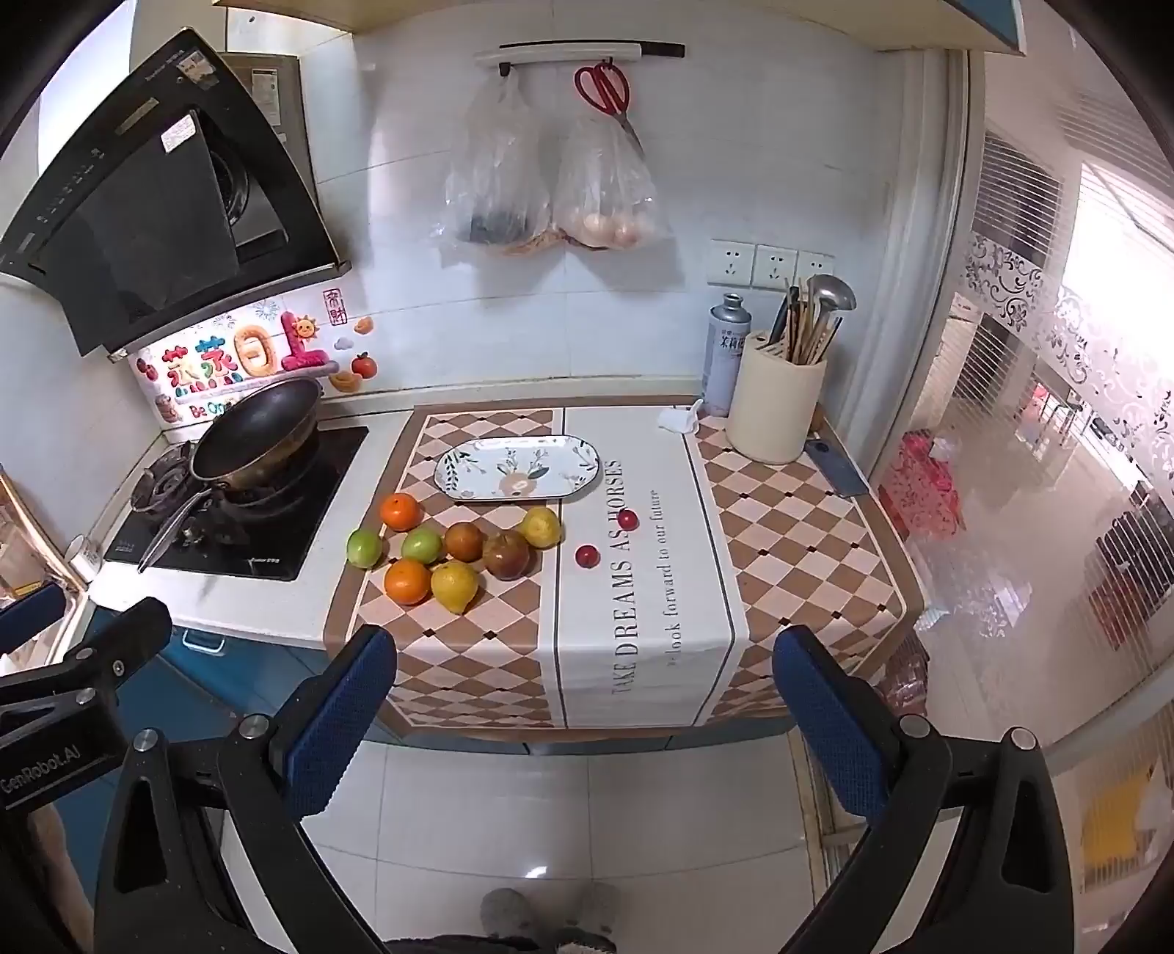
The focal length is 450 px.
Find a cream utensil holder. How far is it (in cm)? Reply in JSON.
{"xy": [776, 395], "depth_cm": 68.4}
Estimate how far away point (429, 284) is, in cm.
75.7
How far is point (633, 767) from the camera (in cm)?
107.6
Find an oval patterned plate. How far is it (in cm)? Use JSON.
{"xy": [491, 468], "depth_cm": 77.7}
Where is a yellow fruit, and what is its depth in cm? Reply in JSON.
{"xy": [454, 581], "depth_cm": 55.9}
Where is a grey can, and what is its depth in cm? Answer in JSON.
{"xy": [727, 319], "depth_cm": 74.8}
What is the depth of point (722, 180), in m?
0.622
